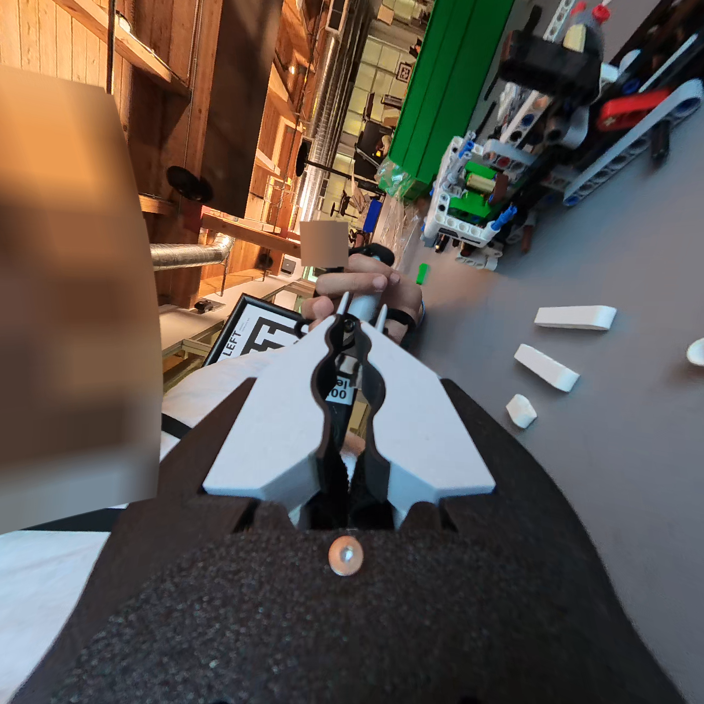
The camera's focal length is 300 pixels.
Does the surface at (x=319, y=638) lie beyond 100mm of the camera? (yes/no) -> no
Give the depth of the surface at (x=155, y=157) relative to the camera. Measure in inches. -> roughly 133.8in
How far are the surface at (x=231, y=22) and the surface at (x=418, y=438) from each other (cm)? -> roughly 507.0cm
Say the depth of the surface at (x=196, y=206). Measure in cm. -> roughly 363.8cm
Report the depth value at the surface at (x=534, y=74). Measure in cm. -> roughly 11.1cm
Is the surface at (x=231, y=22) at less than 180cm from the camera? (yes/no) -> no
